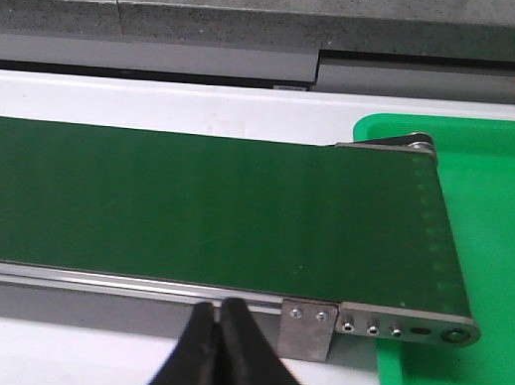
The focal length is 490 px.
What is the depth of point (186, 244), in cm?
32.2
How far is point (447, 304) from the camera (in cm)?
28.7
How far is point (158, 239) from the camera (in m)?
0.325
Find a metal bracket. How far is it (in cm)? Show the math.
Position in the image: (306, 322)
Edge pixels: (280, 327), (332, 333)
Size in the image = √((332 − 280)² + (333 − 327)²) = 52 px
Actual size ≈ 3.2 cm
Distance from the camera = focal length × actual size ÷ size in the image = 490 × 3.2 ÷ 52 = 30.2 cm
